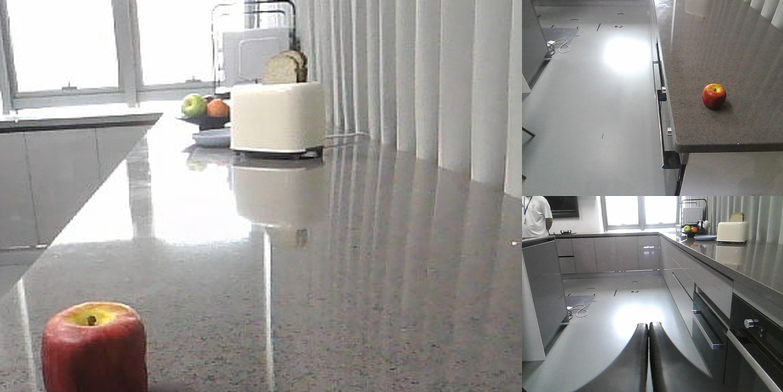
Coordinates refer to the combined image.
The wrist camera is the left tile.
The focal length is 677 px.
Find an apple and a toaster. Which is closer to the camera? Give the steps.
Apple: pixel (93, 362), depth ≈ 40.4 cm
Toaster: pixel (278, 116), depth ≈ 163.7 cm
Compare the depths: 40.4 < 163.7
Closer: apple
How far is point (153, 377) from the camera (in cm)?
48.6
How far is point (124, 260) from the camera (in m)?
0.82
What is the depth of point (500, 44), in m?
1.12
